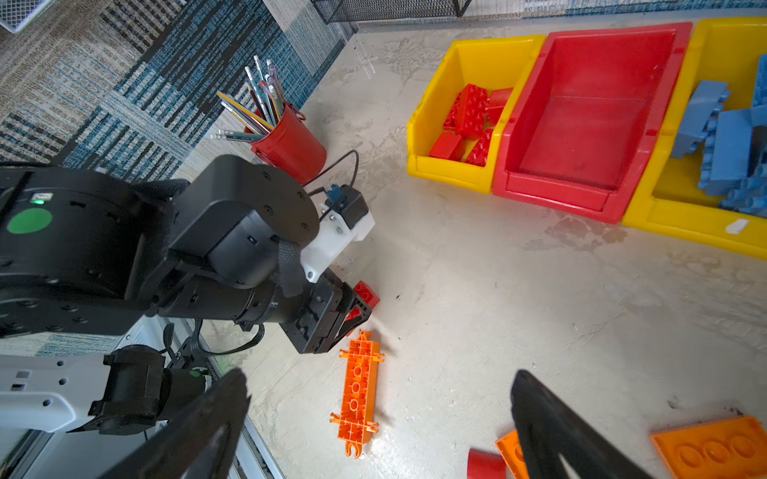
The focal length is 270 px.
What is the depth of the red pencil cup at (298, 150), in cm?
47.0
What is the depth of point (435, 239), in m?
0.36
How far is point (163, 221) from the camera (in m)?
0.17
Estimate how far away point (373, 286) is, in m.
0.38
